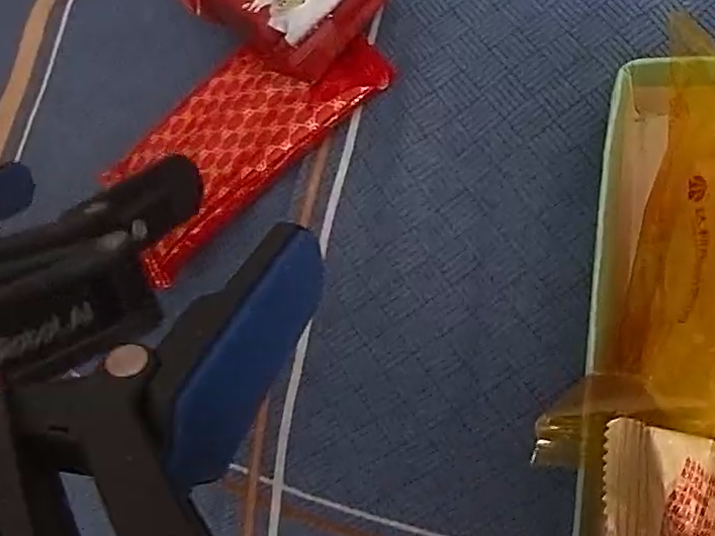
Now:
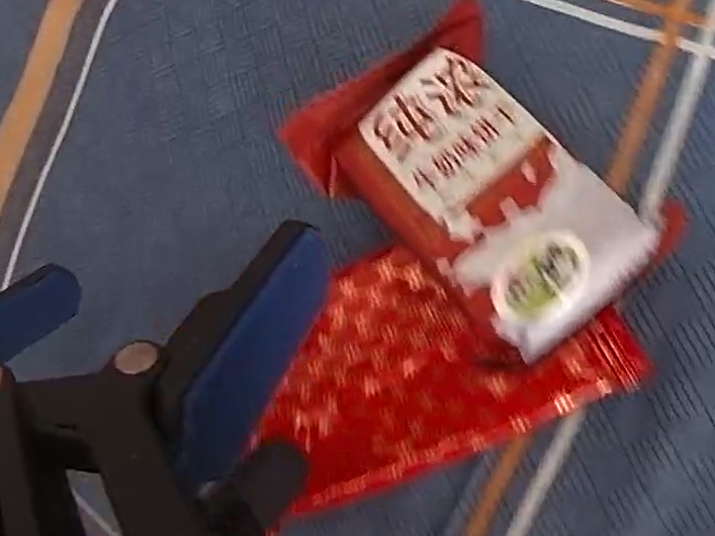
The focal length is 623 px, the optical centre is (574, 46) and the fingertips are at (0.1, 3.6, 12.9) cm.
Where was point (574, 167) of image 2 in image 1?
out of view
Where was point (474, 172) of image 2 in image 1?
out of view
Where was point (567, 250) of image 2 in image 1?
out of view
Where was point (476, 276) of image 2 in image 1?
[262, 5]
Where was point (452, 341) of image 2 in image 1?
[271, 84]
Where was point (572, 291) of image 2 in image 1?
out of view
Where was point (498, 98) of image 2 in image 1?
out of view
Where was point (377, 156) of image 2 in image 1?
out of view
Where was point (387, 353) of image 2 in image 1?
[234, 109]
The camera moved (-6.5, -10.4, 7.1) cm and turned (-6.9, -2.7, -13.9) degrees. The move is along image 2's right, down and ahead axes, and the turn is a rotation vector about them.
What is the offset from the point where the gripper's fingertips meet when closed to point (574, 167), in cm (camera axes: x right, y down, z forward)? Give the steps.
Same point in image 1: out of view, so can't triangulate
Estimated depth: about 12.8 cm
Right of the camera = (x - centre x) * depth / focal length = (574 - 574) * 12.8 / 623 = 0.0 cm
Down from the camera = (y - centre y) * depth / focal length = (167 - 46) * 12.8 / 623 = 2.5 cm
From the fingertips = (right, down, depth) - fingertips = (0.0, 2.5, 12.8) - (0.1, 3.6, 12.9) = (-0.1, -1.1, -0.1) cm
Between the fingers? maybe
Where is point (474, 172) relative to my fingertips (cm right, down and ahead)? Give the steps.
Same point in image 1: out of view, so can't triangulate
Estimated depth: about 12.7 cm
Right of the camera = (x - centre x) * depth / focal length = (474 - 574) * 12.7 / 623 = -2.0 cm
Down from the camera = (y - centre y) * depth / focal length = (172 - 46) * 12.7 / 623 = 2.6 cm
From the fingertips = (right, down, depth) - fingertips = (-2.0, 2.6, 12.7) - (0.1, 3.6, 12.9) = (-2.1, -1.0, -0.2) cm
Between the fingers? maybe
